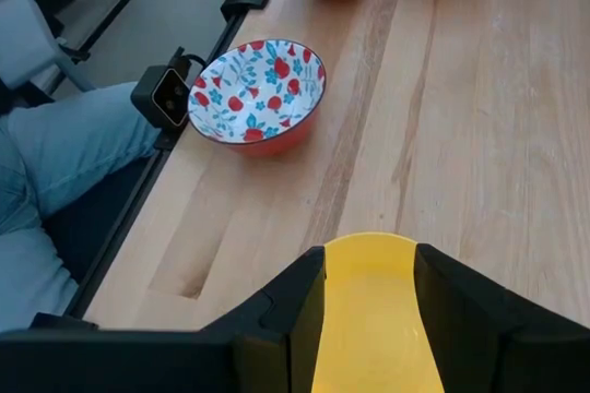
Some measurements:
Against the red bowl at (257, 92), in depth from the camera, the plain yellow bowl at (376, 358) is closer.
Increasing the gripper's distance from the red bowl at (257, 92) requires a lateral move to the right.
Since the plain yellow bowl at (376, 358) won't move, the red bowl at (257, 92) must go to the right in the image to meet it.
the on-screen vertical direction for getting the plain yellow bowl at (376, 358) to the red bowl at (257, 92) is up
